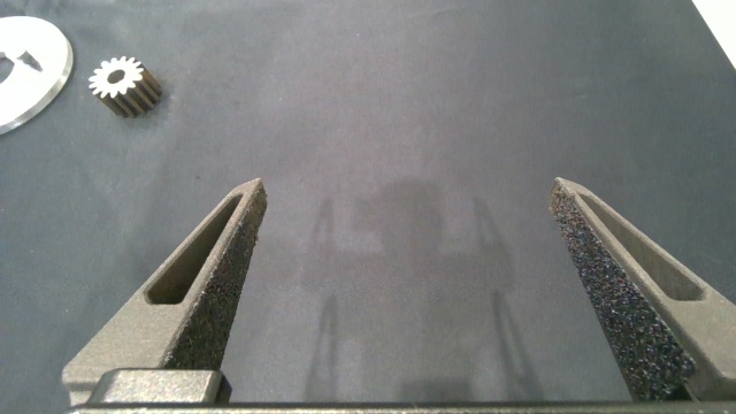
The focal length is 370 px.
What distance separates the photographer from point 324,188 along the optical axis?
0.864ft

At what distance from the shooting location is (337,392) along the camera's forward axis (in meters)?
0.209

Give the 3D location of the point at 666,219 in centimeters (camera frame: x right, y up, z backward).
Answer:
(18.7, -0.8, -23.6)

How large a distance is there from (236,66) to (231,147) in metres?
0.084

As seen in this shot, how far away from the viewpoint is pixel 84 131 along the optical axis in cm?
30.3

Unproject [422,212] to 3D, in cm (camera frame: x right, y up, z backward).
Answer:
(3.3, -0.3, -25.0)

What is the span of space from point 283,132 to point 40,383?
0.218m

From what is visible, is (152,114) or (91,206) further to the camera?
(152,114)

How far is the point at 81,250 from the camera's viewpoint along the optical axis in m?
0.258

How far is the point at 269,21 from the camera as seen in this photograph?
33.9 centimetres

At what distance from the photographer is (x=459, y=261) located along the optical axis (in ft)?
0.769

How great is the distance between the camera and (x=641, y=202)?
24.2cm

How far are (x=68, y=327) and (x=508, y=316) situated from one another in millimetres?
275

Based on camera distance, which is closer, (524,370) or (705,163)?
(524,370)

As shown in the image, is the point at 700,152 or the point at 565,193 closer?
the point at 565,193

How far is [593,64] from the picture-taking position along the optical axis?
29.0cm

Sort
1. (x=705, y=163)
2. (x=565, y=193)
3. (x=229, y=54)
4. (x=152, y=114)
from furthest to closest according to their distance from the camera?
(x=229, y=54) → (x=152, y=114) → (x=705, y=163) → (x=565, y=193)

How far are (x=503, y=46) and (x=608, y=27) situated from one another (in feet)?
0.294

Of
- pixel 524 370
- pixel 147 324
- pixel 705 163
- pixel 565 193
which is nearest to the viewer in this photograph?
pixel 147 324

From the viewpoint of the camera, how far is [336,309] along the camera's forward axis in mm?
228

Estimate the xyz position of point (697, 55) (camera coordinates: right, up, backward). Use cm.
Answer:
(25.1, 11.7, -28.7)

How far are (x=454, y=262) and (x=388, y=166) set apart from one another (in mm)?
82

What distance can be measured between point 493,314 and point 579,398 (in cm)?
5.9
